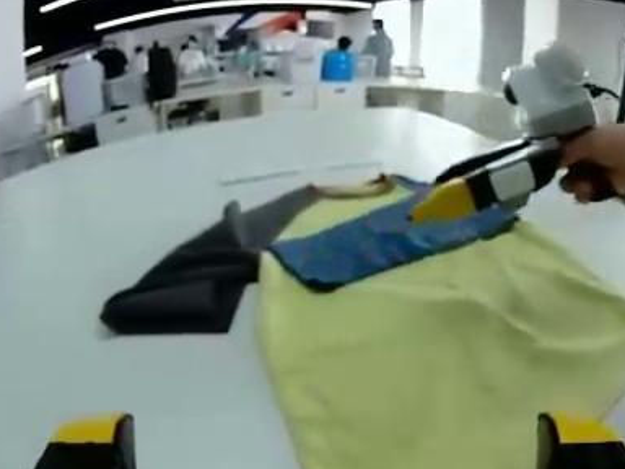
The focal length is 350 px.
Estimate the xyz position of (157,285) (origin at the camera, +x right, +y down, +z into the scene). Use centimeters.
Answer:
(-13.7, 4.2, 27.9)

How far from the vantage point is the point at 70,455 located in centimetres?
6.0

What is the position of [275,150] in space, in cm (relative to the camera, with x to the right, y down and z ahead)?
(-7.5, -17.1, 68.8)

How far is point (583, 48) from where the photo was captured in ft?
9.461

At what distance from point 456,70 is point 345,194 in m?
5.266

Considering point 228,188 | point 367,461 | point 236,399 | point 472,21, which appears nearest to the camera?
point 367,461

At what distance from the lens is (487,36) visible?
344.3 centimetres

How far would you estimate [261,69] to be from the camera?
5127 millimetres

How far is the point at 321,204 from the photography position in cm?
44.2

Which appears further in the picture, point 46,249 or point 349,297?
point 46,249

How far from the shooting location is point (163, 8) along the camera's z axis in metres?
4.672

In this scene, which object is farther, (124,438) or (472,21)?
(472,21)

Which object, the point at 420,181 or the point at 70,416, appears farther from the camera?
the point at 420,181

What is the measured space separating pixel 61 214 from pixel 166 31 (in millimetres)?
6180

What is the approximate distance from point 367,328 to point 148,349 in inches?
6.87

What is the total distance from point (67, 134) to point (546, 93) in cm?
269.4

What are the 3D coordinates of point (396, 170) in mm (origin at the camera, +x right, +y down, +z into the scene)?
(141, -112, 571)

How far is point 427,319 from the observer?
25.7 centimetres

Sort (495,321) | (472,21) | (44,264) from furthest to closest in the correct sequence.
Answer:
(472,21), (44,264), (495,321)

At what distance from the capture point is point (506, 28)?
311.2 centimetres

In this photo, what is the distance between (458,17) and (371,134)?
5081 millimetres

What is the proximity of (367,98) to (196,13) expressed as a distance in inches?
179.98

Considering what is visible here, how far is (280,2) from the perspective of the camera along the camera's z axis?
17.453 feet
